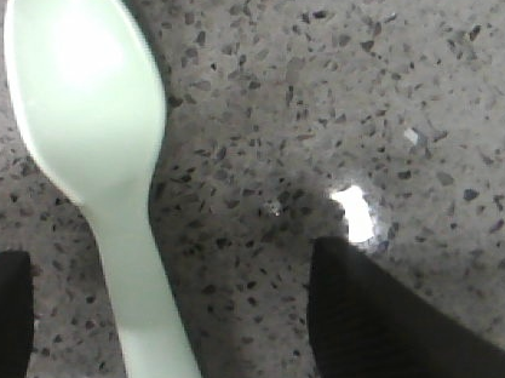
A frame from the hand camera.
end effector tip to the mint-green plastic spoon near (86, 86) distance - 4.7 cm
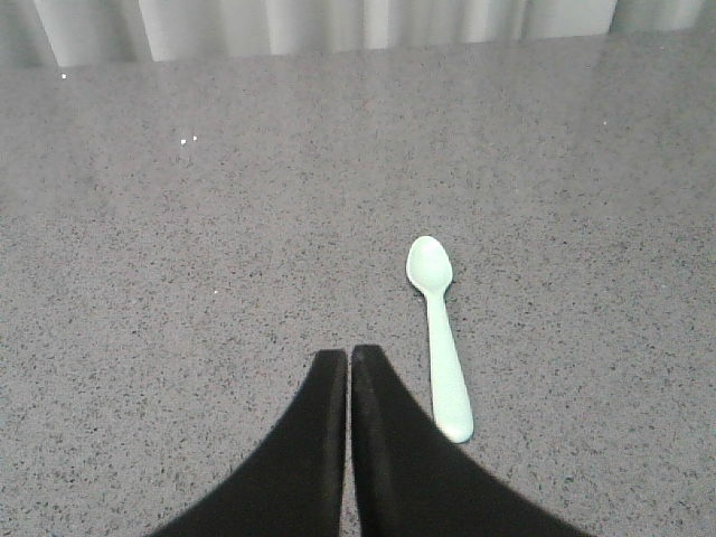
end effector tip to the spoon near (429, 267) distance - 29.3 cm
